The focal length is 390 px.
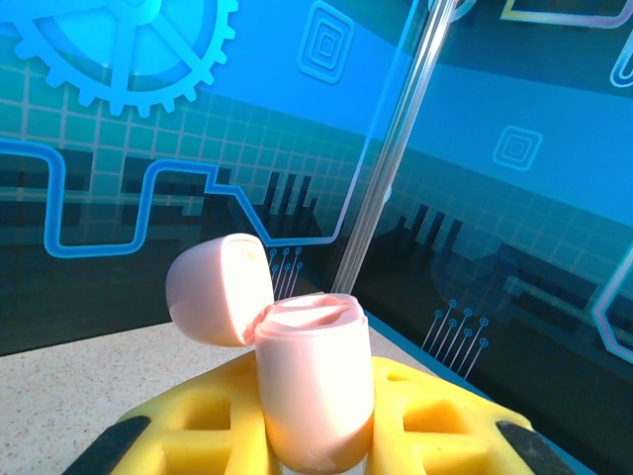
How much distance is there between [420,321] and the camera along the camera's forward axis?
88.8cm

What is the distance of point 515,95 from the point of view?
73.6 cm

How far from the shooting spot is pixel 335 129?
778 mm

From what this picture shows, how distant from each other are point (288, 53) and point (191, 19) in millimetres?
173

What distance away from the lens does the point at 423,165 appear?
2.848 ft

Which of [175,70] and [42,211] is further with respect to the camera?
[175,70]

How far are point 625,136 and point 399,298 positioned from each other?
1.747 ft

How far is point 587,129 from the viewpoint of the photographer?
66.2cm

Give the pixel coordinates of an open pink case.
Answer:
[315, 387]

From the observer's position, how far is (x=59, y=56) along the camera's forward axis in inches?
16.87

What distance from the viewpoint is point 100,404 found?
49.0cm

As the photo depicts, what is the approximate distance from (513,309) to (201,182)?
63.1cm

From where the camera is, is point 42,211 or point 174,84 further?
point 174,84

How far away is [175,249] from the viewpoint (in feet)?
2.101

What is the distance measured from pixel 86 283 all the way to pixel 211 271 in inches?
22.98

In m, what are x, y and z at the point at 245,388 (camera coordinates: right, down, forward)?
(-0.013, 0.027, 0.070)

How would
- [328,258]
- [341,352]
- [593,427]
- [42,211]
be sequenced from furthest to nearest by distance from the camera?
[328,258], [593,427], [42,211], [341,352]

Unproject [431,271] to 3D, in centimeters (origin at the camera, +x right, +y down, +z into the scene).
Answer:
(25.9, 7.8, 86.5)
